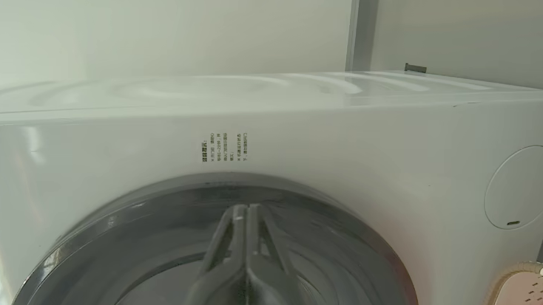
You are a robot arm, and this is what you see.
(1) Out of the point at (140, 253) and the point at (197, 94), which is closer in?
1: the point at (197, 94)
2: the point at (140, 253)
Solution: 2
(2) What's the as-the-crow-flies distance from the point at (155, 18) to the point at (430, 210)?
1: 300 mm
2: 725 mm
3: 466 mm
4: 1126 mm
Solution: 2
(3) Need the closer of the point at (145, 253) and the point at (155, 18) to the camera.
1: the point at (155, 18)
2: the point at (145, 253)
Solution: 2
